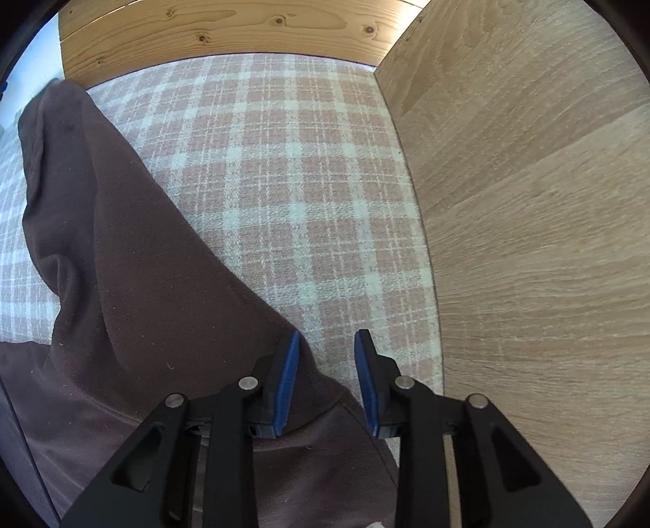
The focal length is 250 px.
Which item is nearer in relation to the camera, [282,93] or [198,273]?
[198,273]

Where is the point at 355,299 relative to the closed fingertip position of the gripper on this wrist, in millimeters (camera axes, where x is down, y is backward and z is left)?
(-20, -20, -17)

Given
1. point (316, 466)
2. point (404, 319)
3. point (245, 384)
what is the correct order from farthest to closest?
point (404, 319), point (316, 466), point (245, 384)

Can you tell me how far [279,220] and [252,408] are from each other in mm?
111

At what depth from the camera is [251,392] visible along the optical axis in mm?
66

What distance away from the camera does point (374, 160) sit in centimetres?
17.4

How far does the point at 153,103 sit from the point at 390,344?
0.273 m

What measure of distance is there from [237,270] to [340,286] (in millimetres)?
62

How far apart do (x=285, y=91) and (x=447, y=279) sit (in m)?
0.199

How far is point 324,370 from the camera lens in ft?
0.452

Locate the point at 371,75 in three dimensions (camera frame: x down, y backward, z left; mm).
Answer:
(-202, -195, -48)

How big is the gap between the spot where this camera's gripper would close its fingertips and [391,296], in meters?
0.053

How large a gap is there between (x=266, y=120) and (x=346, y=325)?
15.8cm

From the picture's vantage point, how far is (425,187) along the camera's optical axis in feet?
0.535

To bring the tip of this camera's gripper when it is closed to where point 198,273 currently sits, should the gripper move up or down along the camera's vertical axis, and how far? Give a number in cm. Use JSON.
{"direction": "up", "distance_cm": 3.5}

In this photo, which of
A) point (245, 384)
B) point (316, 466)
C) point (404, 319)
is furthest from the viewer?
point (404, 319)

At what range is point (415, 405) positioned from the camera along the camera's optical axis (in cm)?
6.0

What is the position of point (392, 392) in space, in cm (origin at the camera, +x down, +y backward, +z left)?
(3.7, -6.9, -2.1)

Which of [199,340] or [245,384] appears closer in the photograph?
[245,384]

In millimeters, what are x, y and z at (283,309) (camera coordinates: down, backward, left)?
(22, -139, 24)

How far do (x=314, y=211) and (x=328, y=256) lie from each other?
0.100 feet

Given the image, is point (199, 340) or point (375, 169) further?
point (375, 169)

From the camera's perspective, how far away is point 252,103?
6.37 inches

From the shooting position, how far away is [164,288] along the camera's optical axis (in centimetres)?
11.4

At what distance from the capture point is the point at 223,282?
127 mm

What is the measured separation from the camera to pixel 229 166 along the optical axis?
14.7cm

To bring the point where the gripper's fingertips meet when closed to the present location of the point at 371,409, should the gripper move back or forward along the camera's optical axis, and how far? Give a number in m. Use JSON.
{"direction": "back", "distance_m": 0.064}
